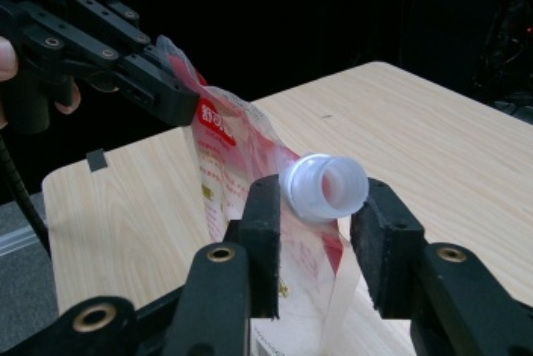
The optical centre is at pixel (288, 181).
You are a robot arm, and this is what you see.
> Estimate the camera-relative 3D coordinates of the grey-white plastic lid. Units: cm. Axes: x right, y up, z backward.
[0.9, 0.0, -8.1]
> Measured from the camera, what are the coordinates of the packet along x right, y up, z backward? Please use cm.
[-2.3, 1.4, -15.8]
